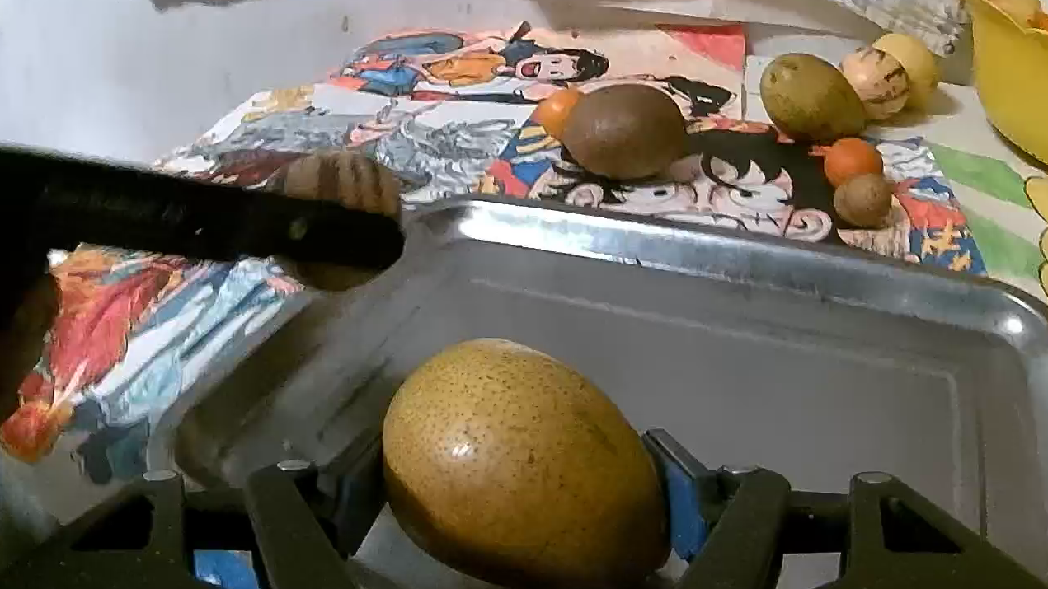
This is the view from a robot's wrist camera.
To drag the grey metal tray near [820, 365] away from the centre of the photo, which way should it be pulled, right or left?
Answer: right
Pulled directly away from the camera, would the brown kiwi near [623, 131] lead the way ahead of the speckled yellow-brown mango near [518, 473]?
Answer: yes
